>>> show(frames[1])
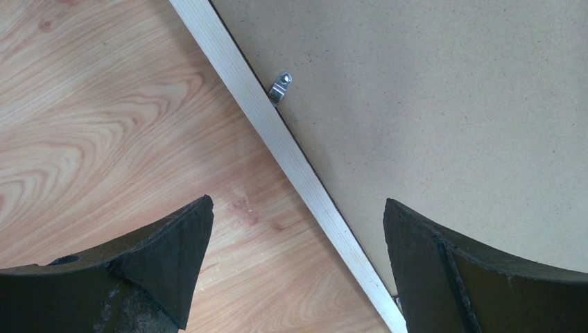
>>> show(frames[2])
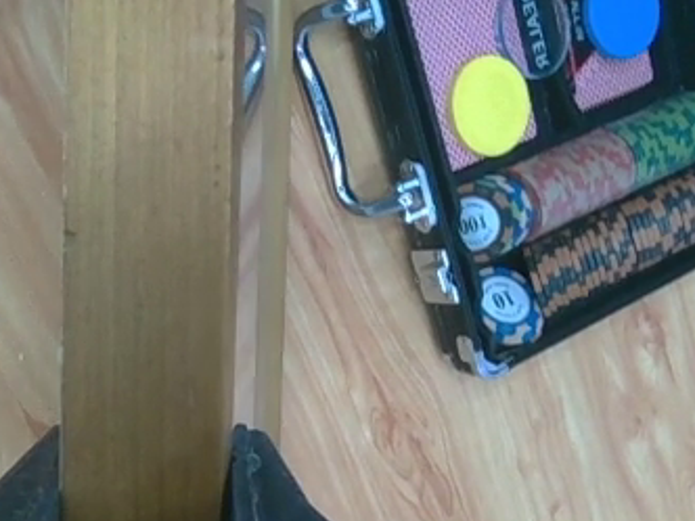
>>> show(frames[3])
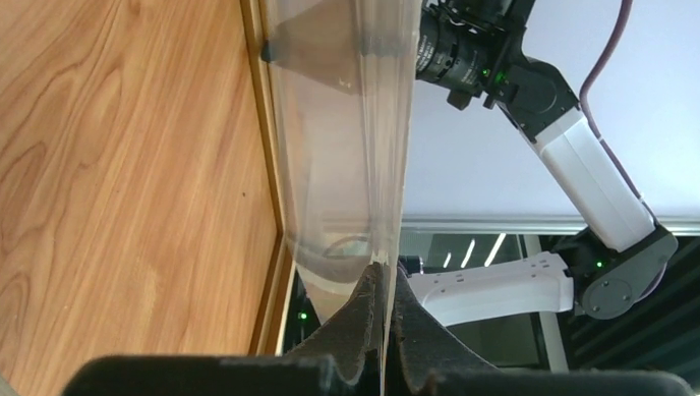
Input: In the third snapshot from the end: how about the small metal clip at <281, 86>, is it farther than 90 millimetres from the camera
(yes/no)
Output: Yes
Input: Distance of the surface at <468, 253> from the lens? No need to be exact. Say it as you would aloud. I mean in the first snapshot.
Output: Eighty-two millimetres
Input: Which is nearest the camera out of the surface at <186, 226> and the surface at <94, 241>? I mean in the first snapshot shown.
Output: The surface at <186, 226>
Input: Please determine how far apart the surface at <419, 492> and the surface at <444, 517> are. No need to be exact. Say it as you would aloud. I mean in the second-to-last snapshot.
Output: Twenty-four millimetres
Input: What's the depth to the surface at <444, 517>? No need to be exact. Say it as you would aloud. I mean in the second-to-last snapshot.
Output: Five hundred eight millimetres
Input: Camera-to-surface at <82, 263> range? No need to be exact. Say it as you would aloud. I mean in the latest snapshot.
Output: One hundred fifty-two millimetres
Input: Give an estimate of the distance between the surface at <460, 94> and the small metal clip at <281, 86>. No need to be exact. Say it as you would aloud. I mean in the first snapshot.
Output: One hundred thirty-six millimetres
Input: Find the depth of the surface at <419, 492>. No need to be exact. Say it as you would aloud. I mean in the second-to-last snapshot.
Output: Four hundred ninety-eight millimetres
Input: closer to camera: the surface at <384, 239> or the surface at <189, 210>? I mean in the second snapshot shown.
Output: The surface at <189, 210>
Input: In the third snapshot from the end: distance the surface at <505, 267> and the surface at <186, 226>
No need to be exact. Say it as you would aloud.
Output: One hundred one millimetres
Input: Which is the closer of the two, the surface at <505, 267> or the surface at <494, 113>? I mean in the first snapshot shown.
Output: The surface at <505, 267>
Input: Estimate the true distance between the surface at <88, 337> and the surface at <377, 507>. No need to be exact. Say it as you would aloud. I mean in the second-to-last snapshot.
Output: Four hundred millimetres
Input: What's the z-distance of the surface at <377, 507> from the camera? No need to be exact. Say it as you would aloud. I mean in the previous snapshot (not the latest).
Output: Four hundred eighty-three millimetres
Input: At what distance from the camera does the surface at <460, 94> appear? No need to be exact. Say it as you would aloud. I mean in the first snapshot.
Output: Two hundred twenty-five millimetres
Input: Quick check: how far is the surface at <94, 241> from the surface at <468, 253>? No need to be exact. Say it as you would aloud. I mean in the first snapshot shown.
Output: Two hundred fifty-four millimetres
